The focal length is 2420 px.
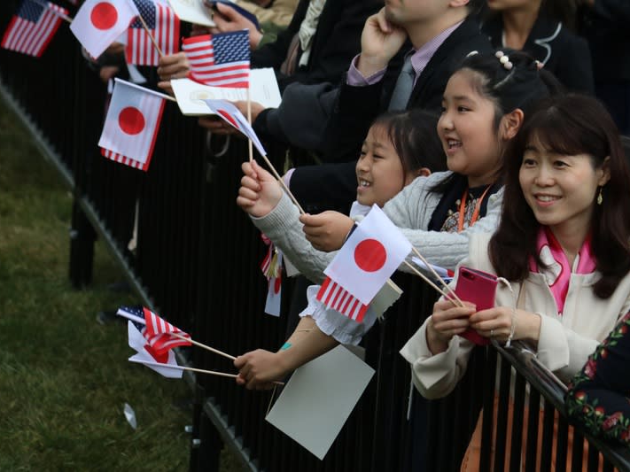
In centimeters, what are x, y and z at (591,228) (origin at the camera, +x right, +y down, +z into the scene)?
(66, -2, 582)

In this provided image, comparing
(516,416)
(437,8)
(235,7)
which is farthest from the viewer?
(235,7)

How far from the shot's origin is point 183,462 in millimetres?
9584

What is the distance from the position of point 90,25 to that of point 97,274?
459 cm

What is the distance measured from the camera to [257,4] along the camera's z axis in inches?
445

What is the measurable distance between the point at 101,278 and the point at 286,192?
21.9ft

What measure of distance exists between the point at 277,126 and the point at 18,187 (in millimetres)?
7490

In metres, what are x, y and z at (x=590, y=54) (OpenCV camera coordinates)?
(1.16, -0.76, 10.17)

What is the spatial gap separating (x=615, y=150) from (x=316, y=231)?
39.0 inches

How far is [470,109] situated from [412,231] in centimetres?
51

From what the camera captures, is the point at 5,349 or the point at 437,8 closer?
the point at 437,8

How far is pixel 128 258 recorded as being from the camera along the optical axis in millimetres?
11384

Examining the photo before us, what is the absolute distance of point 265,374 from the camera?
22.9 ft

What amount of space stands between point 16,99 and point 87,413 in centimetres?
568

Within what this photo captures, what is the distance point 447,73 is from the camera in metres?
7.42

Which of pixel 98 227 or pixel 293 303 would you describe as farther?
pixel 98 227

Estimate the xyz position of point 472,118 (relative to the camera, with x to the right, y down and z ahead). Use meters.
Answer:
(0.43, -0.32, 6.57)

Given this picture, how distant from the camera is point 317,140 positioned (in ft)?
28.0

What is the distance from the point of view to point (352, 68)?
7.76m

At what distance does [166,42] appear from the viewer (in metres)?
9.75

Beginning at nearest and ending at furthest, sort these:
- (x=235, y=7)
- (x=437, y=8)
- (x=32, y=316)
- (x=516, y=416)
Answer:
(x=516, y=416)
(x=437, y=8)
(x=235, y=7)
(x=32, y=316)

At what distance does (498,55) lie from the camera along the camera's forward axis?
6674 mm

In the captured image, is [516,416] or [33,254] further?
[33,254]
